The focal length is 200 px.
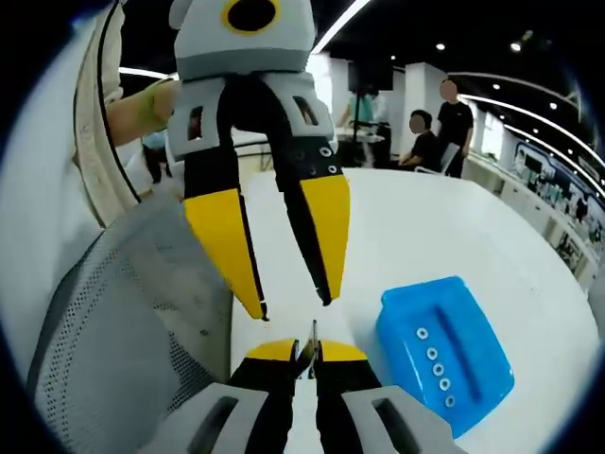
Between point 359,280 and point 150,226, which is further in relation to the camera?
point 359,280

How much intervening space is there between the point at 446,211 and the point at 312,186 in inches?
21.78

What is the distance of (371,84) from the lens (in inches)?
48.29

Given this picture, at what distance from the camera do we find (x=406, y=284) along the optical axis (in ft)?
0.862

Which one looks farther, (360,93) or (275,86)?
(360,93)

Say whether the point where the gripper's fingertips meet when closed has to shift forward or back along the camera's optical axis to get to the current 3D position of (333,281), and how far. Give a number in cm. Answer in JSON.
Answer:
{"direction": "back", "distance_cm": 4.6}

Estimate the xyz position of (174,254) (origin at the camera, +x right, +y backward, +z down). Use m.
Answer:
(-0.153, -0.199, 0.014)

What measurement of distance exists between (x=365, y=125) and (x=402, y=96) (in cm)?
296.9

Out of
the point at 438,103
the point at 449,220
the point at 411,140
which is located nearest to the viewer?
the point at 449,220

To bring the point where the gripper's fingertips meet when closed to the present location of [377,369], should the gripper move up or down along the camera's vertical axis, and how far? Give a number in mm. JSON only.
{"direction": "down", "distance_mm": 69}

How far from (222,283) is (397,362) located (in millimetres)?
237

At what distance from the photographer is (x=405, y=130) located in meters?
3.278

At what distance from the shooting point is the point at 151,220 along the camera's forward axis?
0.571 feet

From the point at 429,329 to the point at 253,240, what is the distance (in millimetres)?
305

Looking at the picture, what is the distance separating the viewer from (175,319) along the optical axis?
17.2 cm

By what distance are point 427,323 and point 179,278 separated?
30.6cm

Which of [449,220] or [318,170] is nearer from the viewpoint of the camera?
[318,170]

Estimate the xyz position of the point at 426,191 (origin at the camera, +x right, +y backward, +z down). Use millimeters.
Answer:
(410, -571, -174)

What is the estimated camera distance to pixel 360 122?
1555 mm

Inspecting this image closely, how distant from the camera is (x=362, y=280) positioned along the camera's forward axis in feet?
0.890

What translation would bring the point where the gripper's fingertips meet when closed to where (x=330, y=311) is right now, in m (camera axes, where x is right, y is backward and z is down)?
(0.026, -0.105, 0.021)

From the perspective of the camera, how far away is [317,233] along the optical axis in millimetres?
74

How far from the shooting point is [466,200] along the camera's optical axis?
1.809ft

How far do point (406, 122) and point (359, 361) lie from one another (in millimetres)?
4460

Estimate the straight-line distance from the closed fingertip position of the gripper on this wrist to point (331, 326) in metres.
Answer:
0.099

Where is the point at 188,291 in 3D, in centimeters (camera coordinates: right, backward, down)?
(-13.7, -20.3, 5.7)

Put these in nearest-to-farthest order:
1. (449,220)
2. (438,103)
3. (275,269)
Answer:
(275,269), (449,220), (438,103)
